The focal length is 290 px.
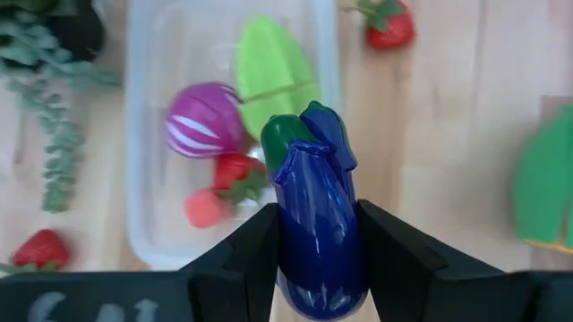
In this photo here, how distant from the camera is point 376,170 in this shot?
0.204m

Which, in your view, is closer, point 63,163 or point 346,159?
point 346,159

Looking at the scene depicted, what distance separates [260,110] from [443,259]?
13.3cm

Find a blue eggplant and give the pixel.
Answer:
[319,227]

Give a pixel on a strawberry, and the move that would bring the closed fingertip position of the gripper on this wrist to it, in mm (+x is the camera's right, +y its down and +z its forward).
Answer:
[235,172], offset (-44, -14, 73)

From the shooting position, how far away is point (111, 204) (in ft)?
0.738

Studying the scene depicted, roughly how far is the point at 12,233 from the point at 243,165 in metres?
0.208

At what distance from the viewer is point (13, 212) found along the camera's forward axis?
23.4 centimetres

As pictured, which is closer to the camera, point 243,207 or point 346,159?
point 346,159

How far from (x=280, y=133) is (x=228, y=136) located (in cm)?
8.1

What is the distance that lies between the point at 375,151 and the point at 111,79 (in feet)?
0.669

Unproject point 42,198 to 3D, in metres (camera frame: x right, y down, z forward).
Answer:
(-0.200, 0.028, 0.232)

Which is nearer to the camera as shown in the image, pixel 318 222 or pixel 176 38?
pixel 318 222

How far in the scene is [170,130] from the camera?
0.171 m

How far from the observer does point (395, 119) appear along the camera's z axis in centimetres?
20.5

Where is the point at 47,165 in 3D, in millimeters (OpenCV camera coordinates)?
(-188, 1, 222)

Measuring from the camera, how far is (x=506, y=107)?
0.647ft

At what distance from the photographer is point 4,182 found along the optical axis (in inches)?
9.30

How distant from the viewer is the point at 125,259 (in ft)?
0.724
